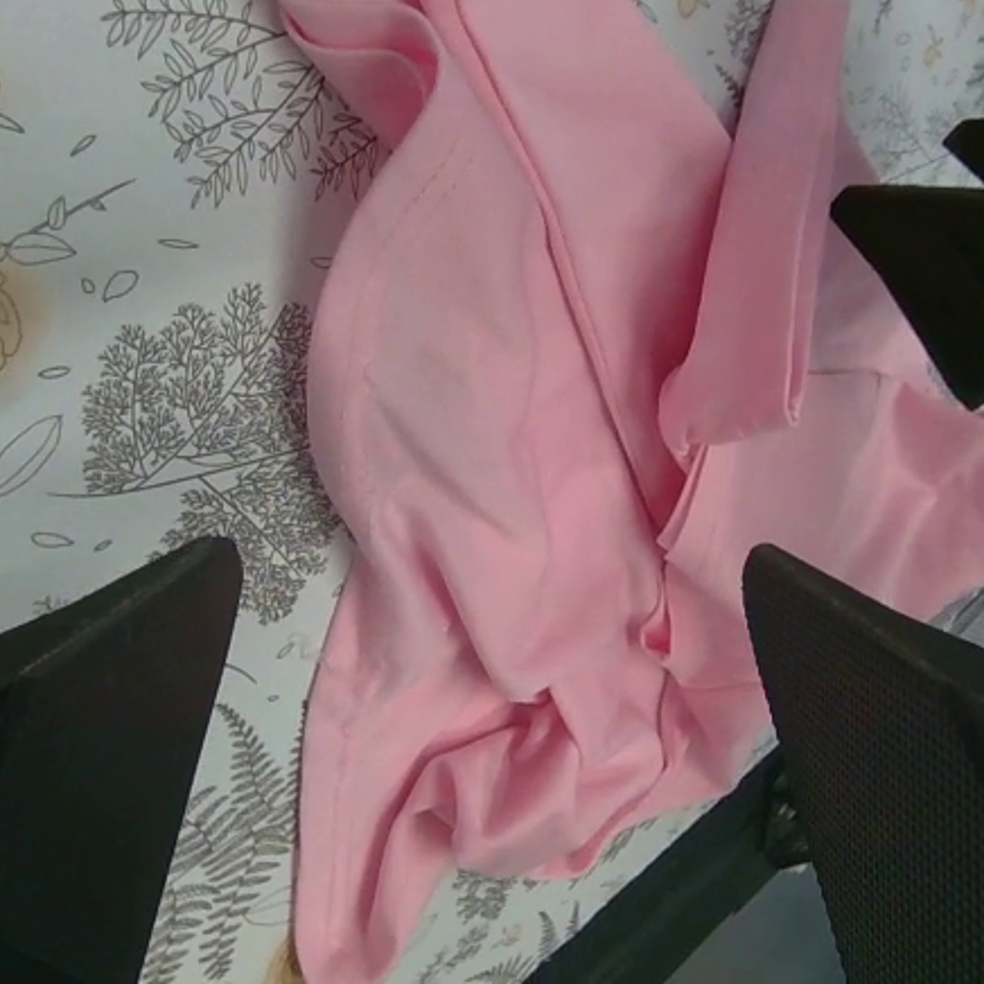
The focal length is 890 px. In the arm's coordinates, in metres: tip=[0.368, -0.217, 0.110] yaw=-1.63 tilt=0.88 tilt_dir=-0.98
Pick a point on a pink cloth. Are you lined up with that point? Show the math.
Pink cloth: pixel (572, 350)
Spot straight below the gripper: (225, 423)
Error right in the image ≈ 0.116 m
Error up in the image ≈ -0.004 m
Image right, in the arm's axes = (cos(yaw), sin(yaw)) = (cos(-1.63), sin(-1.63)) = (-0.059, -0.998)
Image up, in the arm's axes = (-sin(yaw), cos(yaw)) = (0.998, -0.059)
Move = error right * image right + error up * image up = 0.116 * (-0.059, -0.998) + (-0.004) * (0.998, -0.059) = (-0.011, -0.116) m
New position = tip + move = (0.368, -0.217) + (-0.011, -0.116) = (0.357, -0.333) m
Distance to move = sqrt((-0.011)^2 + (-0.116)^2) = 0.117 m
Lined up (within 0.02 m)? 0.117 >= 0.02, so no
